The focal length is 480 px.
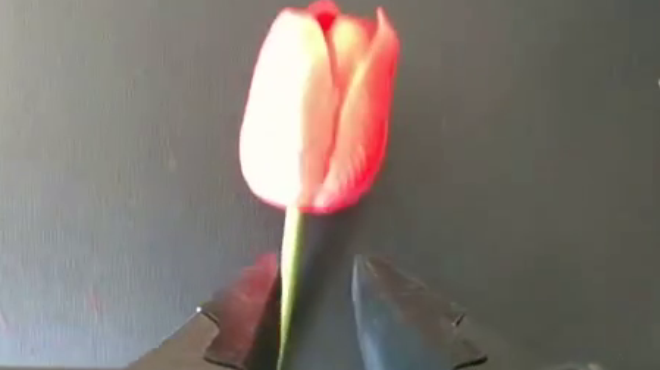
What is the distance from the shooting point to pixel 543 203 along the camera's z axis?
122 mm

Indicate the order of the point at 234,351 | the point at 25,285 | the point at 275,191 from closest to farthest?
the point at 234,351, the point at 275,191, the point at 25,285

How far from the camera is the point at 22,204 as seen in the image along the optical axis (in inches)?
4.74

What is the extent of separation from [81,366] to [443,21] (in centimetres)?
12.9

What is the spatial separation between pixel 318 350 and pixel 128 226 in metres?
0.058

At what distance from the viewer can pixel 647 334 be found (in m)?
0.120

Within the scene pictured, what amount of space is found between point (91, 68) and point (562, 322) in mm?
136

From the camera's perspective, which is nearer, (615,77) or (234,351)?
(234,351)

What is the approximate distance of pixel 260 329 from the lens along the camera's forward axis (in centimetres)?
6.9

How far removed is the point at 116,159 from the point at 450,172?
0.086 m

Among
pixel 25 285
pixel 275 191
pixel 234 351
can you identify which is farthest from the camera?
pixel 25 285

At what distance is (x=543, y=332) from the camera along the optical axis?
12.0cm

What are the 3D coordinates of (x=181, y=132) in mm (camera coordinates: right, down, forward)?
(-39, -14, 122)

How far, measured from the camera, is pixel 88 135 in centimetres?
12.2

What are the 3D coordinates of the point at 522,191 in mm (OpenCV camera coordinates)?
(47, 2, 122)

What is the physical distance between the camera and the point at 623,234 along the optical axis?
12.1 cm

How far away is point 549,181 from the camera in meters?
0.122

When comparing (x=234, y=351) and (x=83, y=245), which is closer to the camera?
(x=234, y=351)

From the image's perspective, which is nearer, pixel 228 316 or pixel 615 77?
pixel 228 316

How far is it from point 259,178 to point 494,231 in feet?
0.203

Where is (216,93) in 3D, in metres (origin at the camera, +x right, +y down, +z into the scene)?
(-0.030, -0.024, 0.122)

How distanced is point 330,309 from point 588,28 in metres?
0.094

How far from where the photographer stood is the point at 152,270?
0.120 meters
